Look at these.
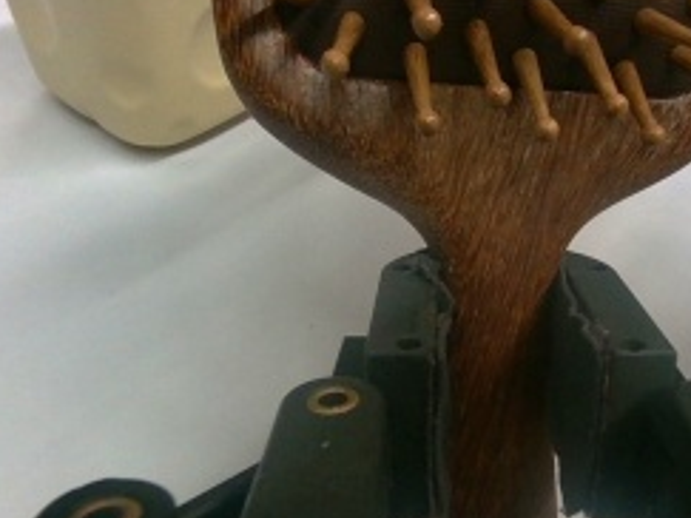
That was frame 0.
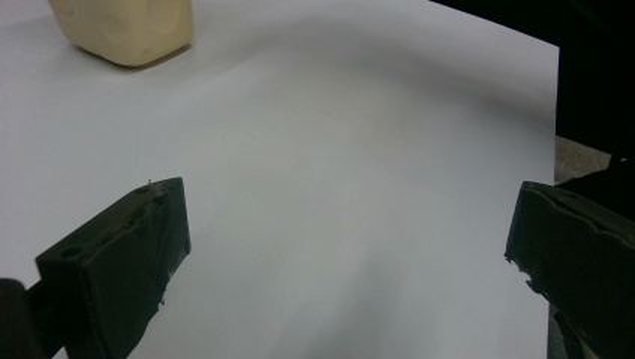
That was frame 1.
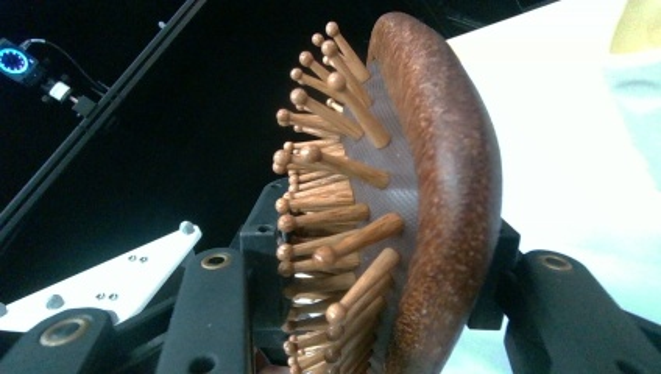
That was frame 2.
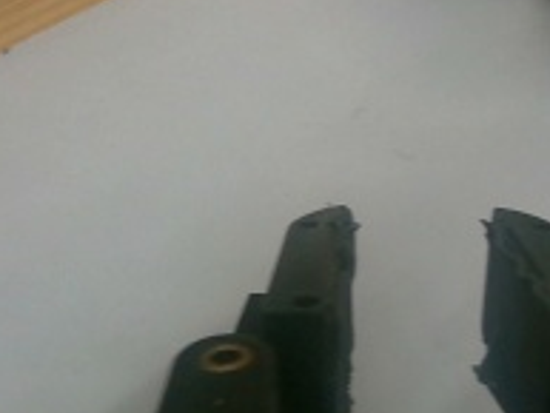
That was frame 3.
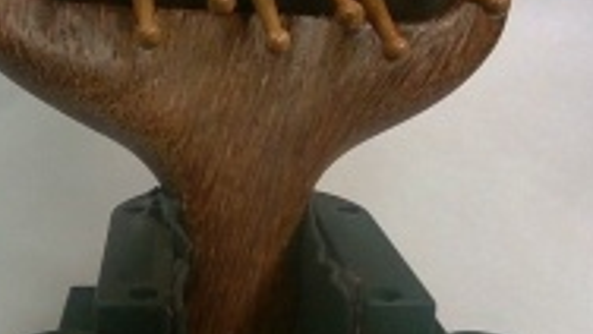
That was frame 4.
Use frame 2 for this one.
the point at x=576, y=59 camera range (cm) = 30.6
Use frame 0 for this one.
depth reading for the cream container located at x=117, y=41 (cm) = 22.7
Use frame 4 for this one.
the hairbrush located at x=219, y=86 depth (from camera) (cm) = 8.5
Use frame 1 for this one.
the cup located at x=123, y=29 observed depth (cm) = 23.3
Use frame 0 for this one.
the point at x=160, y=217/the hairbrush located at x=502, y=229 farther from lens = point at x=160, y=217
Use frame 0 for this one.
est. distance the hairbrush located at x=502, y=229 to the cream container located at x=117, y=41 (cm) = 18.7
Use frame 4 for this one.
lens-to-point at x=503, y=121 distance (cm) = 24.2
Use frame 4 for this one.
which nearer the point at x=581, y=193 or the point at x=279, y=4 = point at x=279, y=4
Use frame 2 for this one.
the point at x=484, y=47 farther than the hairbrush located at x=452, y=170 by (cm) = 37.3
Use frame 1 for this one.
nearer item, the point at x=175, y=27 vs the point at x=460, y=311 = point at x=460, y=311
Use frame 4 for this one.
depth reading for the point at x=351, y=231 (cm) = 9.1
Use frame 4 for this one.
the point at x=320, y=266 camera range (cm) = 8.3
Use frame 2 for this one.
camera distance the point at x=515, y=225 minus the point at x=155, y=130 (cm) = -71.8
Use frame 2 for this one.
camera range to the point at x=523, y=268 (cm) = 7.4
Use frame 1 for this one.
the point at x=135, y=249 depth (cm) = 6.6
